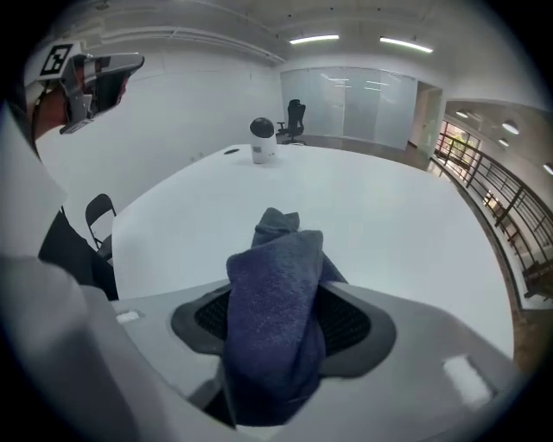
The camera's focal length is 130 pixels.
Point [164, 234] sits 164mm from the camera.
The estimated depth of point [306, 145] from the camera is 2909mm.
Relative to the camera, point [322, 163] sits at a depth of 290mm.
Looking at point [221, 203] and point [178, 149], the one further back is point [178, 149].
Point [181, 264] sits 127mm from the camera.
